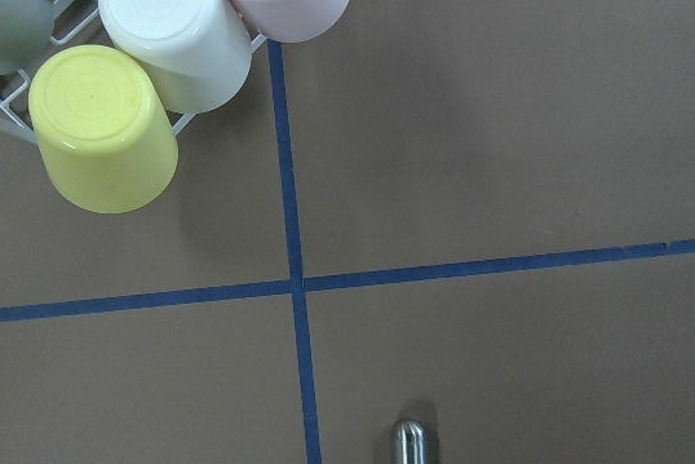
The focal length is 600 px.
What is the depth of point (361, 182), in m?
0.434
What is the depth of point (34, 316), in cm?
42.8
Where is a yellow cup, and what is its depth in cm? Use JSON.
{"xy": [106, 141], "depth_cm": 28.3}
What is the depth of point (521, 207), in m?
0.432
